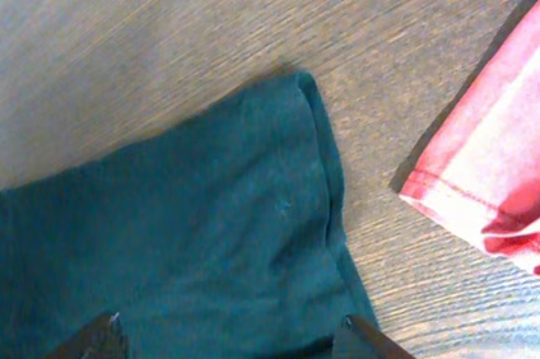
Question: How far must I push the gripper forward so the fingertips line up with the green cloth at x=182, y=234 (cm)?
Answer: Approximately 16.2 cm.

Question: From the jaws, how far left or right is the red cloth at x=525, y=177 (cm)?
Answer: 13.7 cm to the right.

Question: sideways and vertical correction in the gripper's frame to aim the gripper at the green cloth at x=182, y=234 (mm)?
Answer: 31 mm to the left; 72 mm down.

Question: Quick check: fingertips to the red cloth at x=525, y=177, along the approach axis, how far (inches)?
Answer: Approximately 4.1 in.

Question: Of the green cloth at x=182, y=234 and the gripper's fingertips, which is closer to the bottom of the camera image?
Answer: The gripper's fingertips.

